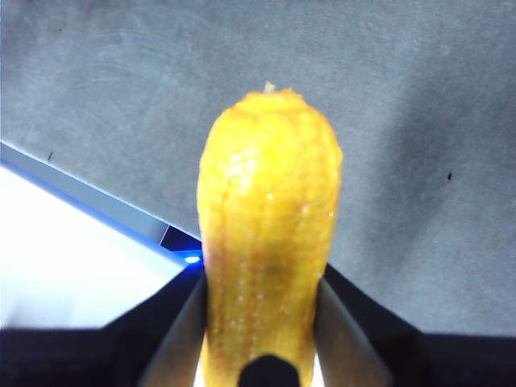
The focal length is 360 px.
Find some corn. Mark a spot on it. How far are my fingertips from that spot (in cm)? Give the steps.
Where the fingertips would meet: pixel (264, 262), depth ≈ 13.4 cm
Corn: pixel (270, 226), depth ≈ 9.4 cm
Forward = object depth - fingertip depth = 9.4 - 13.4 = -4.0 cm
Right of the fingertips ≈ 0.2 cm
Down from the fingertips ≈ -1.7 cm
Distance = sqrt(forward^2 + right^2 + down^2) = sqrt((-4.0)^2 + 0.2^2 + (-1.7)^2) = 4.4 cm
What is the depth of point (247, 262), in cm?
9.7
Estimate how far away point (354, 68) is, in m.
0.29
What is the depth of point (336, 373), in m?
0.10
